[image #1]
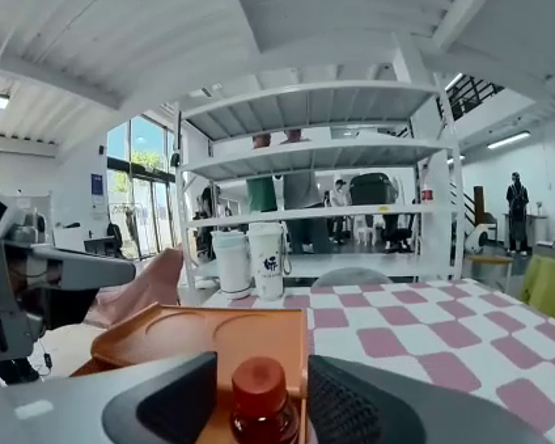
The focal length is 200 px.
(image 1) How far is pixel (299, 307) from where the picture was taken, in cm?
41 cm
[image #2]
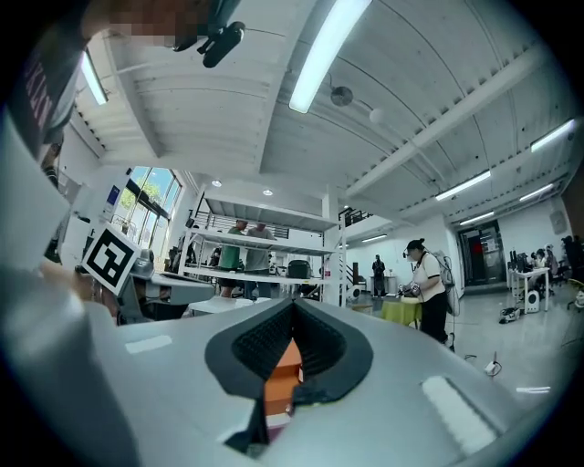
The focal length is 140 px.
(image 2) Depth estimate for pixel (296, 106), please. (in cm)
101 cm
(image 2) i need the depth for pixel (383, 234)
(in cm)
461 cm
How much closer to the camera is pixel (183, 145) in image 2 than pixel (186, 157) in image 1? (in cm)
538 cm
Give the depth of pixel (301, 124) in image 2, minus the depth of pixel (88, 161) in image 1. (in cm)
-174 cm
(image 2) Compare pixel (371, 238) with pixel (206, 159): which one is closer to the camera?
pixel (206, 159)
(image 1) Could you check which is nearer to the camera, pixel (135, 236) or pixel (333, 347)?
pixel (333, 347)
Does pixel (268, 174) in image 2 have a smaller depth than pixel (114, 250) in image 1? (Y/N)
Y
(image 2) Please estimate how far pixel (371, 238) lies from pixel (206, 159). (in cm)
568 cm
